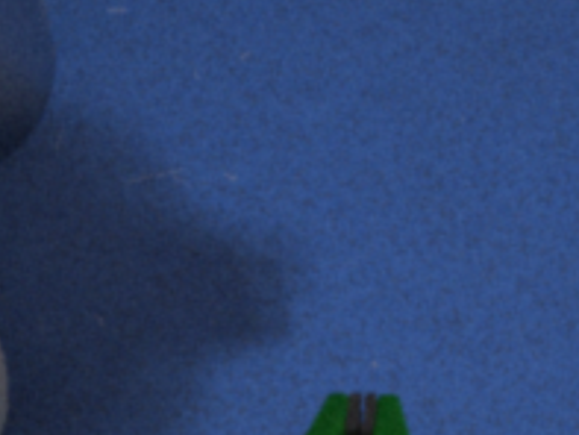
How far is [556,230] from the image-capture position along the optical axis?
250 mm

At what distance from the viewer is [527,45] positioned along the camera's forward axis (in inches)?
11.22

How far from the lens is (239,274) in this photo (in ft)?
0.772

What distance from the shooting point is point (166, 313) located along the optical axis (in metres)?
0.228

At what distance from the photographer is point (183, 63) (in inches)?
10.57
